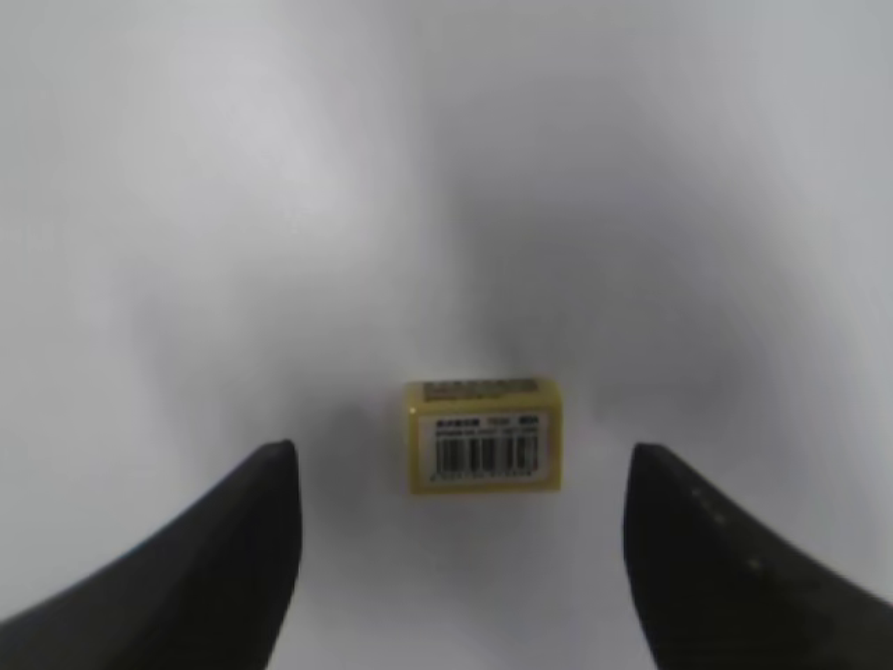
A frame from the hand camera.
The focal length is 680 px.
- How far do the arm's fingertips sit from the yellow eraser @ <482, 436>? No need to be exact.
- 22 millimeters
